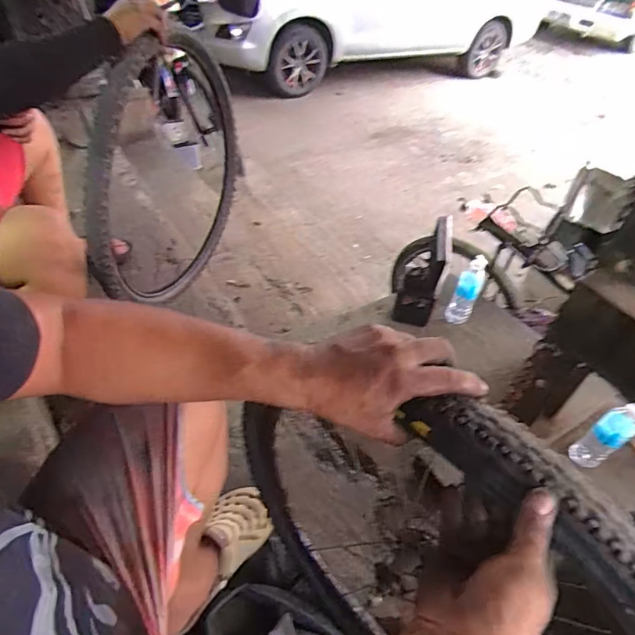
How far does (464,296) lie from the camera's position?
4.341ft

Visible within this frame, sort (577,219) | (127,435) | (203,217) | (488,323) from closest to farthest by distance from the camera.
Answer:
1. (127,435)
2. (488,323)
3. (203,217)
4. (577,219)

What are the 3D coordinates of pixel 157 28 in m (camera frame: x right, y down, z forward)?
(-0.284, -0.514, 0.818)

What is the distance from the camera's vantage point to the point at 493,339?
138.7cm

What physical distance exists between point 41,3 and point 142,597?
2.201 m

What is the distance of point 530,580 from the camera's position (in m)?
0.319

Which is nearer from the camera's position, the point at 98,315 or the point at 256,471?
the point at 98,315

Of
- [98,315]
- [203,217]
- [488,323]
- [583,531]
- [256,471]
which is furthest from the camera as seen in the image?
[203,217]

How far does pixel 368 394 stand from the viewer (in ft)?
1.334

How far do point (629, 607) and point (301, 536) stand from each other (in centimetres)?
57.3

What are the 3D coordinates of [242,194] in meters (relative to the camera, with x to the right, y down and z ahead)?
(-0.421, -0.687, 2.564)

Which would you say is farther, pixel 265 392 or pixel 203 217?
pixel 203 217

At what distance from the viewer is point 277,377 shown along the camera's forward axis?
414 mm

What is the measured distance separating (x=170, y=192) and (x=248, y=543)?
5.474 ft

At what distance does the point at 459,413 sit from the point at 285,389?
0.508 feet

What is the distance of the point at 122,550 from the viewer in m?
0.494

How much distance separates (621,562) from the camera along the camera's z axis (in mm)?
346

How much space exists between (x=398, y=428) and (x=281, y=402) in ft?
0.378

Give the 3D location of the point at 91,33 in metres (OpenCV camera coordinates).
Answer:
(-0.391, -0.493, 0.797)

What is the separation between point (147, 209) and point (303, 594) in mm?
1445

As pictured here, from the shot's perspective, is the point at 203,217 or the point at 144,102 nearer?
the point at 203,217

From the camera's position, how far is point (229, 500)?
0.908 m

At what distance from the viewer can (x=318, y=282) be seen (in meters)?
2.220
